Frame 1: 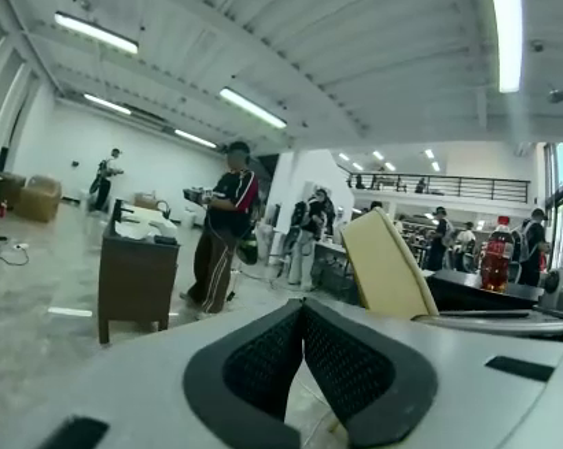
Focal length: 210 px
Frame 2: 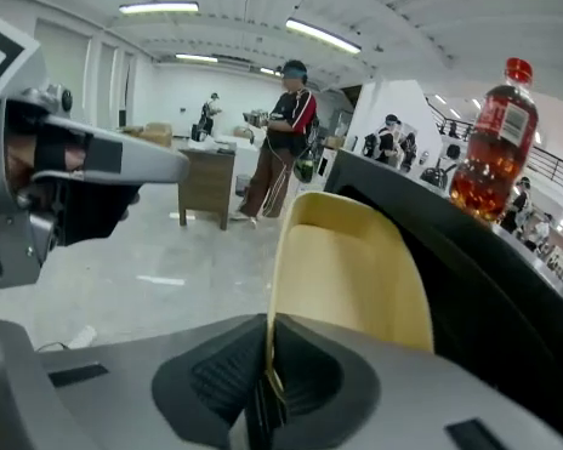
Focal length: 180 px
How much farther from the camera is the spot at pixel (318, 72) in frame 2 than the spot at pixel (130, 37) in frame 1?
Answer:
2.20 metres
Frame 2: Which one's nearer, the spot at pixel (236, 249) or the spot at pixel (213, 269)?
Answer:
the spot at pixel (213, 269)
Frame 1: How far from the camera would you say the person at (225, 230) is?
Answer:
1.83 metres
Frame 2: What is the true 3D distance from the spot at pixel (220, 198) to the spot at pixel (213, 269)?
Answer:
0.64 metres
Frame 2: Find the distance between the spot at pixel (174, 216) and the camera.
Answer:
1.75 metres
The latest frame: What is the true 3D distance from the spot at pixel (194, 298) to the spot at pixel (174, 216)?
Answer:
1.05 metres
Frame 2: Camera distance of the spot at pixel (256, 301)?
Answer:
1.21 metres
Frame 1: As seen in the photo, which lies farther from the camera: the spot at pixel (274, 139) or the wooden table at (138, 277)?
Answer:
the spot at pixel (274, 139)
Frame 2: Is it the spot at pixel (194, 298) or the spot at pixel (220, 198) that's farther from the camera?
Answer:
the spot at pixel (220, 198)
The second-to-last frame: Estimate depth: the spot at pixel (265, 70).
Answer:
2.27 metres
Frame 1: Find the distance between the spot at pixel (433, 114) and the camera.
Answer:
2.19 metres
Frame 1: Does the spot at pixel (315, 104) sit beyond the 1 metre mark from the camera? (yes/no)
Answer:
yes
